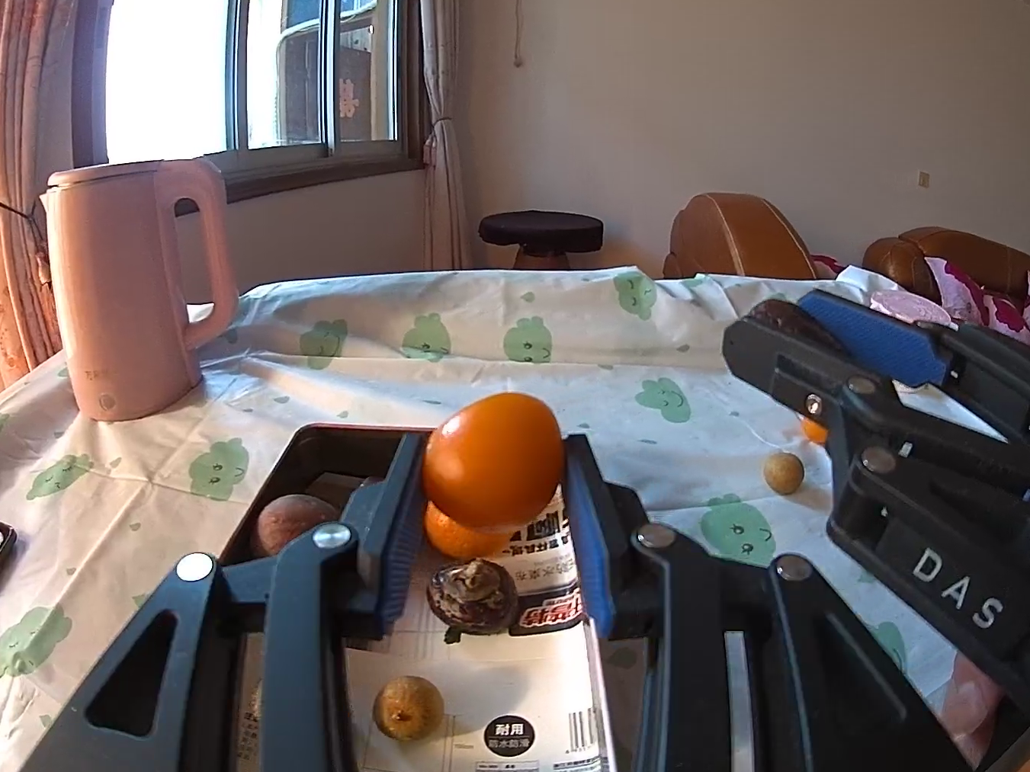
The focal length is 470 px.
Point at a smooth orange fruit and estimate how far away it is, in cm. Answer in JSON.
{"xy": [492, 472], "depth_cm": 10.0}
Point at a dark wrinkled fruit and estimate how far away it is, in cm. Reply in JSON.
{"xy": [470, 594], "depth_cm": 17.1}
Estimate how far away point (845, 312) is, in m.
0.120
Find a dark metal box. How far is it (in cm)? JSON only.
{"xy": [312, 446], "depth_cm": 25.0}
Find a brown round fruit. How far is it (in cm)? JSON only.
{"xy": [286, 518], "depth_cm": 17.5}
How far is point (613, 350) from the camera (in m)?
0.421
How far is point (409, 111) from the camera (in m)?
2.160
